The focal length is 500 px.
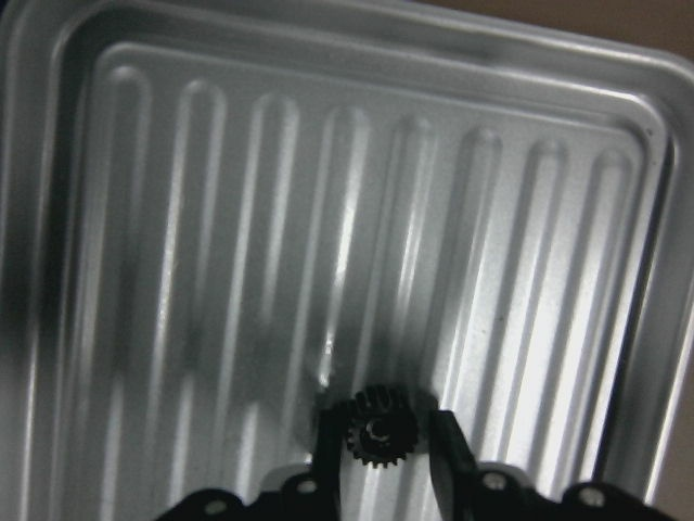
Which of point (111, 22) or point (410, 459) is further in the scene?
point (410, 459)

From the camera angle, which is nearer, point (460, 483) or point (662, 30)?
point (460, 483)

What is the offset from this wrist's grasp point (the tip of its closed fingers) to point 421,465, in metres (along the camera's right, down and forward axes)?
(0.011, 0.006, 0.000)

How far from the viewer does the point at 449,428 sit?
14.4 centimetres

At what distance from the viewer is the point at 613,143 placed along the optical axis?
151 mm

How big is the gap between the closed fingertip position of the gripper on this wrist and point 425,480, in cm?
1.7

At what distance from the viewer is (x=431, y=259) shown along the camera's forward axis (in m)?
0.15

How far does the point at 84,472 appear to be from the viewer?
153 mm

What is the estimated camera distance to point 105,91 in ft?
0.45

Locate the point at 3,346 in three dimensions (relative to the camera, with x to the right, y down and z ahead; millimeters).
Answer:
(-99, 25, 141)

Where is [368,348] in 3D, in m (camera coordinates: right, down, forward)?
(0.004, 0.028, 0.154)

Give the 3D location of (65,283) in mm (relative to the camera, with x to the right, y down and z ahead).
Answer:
(-83, 8, 144)

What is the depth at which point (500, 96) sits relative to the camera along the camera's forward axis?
146 millimetres

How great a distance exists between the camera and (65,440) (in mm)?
151

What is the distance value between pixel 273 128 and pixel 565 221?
0.301 ft

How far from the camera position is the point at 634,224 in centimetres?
15.5

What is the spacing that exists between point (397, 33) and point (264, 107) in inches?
1.66

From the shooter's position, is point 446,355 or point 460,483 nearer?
point 460,483

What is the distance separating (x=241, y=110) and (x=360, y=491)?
0.12 meters

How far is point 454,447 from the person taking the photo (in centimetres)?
13.2

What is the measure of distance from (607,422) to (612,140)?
90mm

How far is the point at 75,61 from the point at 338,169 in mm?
77

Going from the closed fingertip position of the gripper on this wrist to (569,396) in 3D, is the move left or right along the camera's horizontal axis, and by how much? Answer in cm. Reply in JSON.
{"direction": "right", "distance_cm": 5.9}

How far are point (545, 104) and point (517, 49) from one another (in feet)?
0.06
